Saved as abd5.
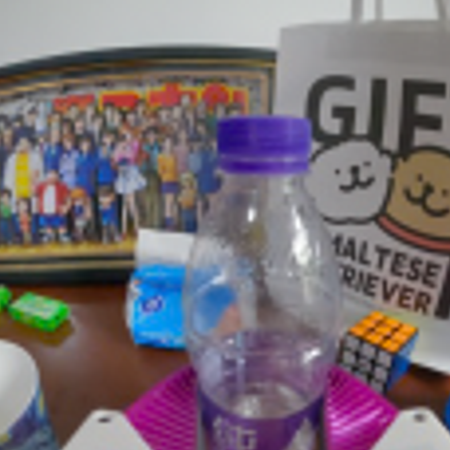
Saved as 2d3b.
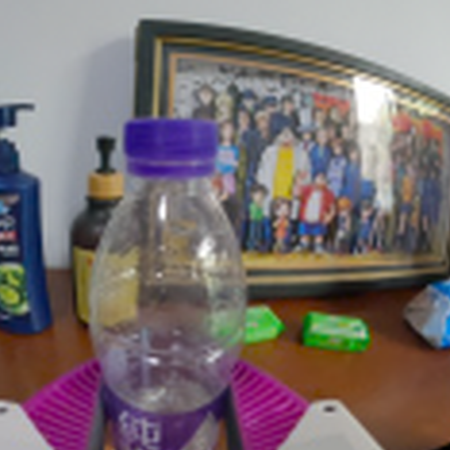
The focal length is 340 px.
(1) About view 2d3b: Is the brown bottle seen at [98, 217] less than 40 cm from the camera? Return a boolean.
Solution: True
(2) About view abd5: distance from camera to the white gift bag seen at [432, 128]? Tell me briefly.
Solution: I'd say 25.1 cm.
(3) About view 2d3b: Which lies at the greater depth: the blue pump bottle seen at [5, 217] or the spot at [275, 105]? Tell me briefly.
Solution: the spot at [275, 105]
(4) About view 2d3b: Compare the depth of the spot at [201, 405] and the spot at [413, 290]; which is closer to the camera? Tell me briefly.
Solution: Should be the spot at [201, 405].
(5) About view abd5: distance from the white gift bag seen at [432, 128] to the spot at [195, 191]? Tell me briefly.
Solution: Estimated: 33.5 cm.
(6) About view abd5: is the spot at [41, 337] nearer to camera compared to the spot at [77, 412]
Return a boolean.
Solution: False
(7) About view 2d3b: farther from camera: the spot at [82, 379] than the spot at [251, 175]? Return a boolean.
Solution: False
